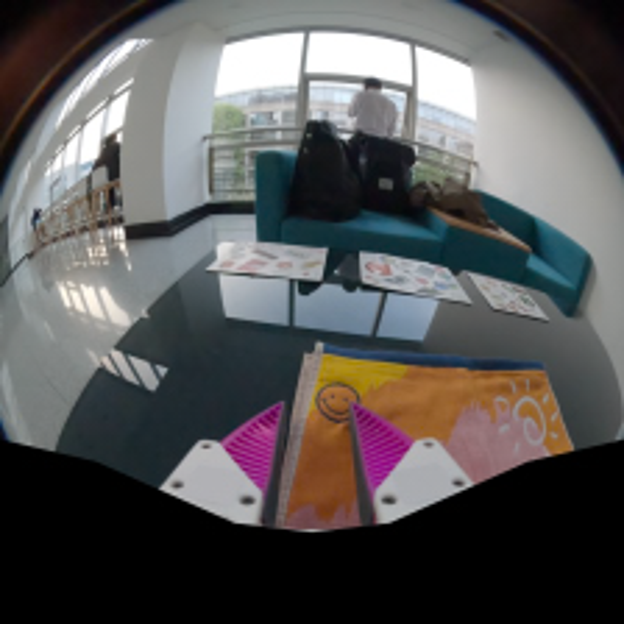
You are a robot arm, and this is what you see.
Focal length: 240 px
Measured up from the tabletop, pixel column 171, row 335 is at 0.000 m.
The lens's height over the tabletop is 0.187 m.
